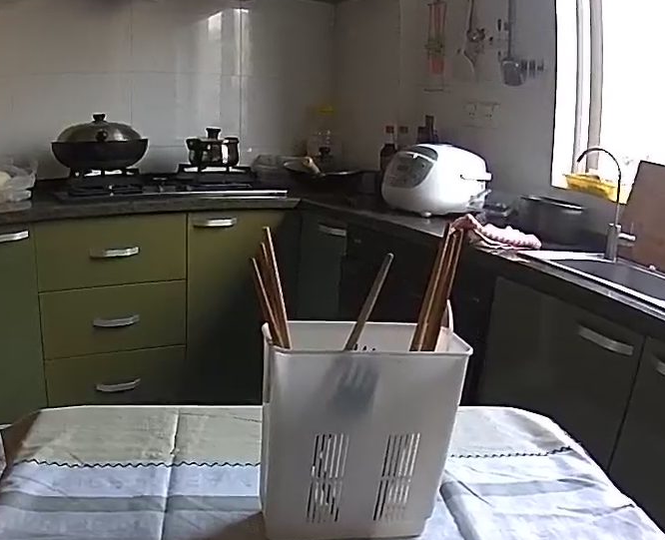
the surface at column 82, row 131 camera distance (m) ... 1.81
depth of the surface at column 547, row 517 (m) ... 0.50
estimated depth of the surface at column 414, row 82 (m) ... 2.28
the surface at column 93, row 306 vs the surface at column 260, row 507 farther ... surface at column 93, row 306
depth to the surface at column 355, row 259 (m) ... 1.77
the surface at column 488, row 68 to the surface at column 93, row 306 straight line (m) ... 1.52
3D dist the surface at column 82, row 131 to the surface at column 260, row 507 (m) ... 1.66
